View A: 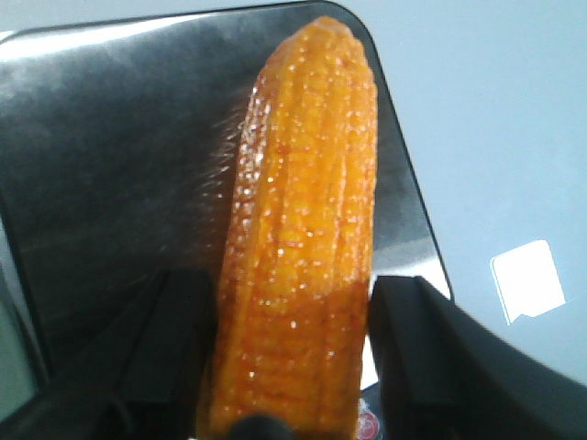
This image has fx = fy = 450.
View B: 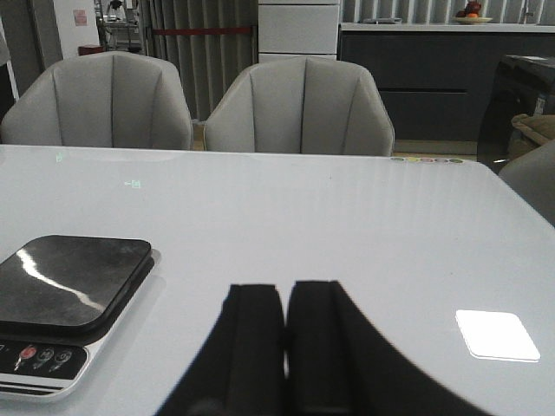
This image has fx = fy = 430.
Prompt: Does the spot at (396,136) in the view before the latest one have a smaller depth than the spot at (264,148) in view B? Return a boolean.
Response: true

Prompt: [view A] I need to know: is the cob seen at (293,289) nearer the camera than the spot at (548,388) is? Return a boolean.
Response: false

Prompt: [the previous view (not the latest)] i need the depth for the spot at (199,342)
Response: 9.3 cm

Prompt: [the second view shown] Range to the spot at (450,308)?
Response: 42.3 cm

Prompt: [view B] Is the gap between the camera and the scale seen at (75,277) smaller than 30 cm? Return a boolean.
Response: false

